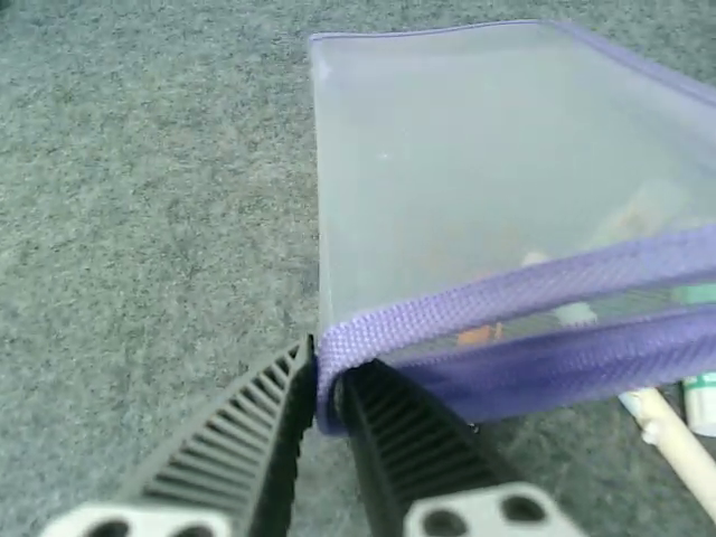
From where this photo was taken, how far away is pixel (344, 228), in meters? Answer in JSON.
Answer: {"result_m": 0.21}
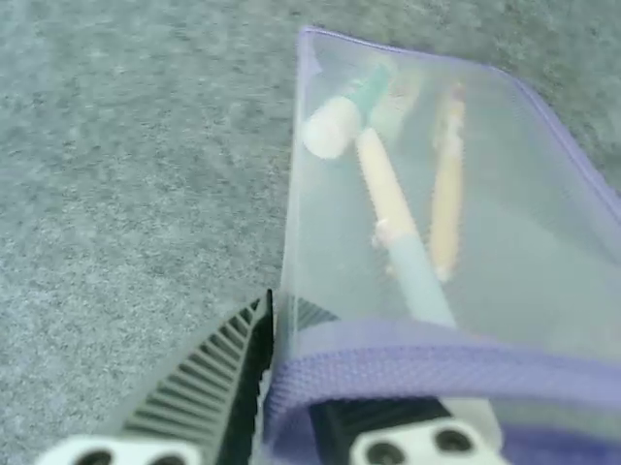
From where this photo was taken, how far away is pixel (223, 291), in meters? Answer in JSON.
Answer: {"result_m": 0.25}
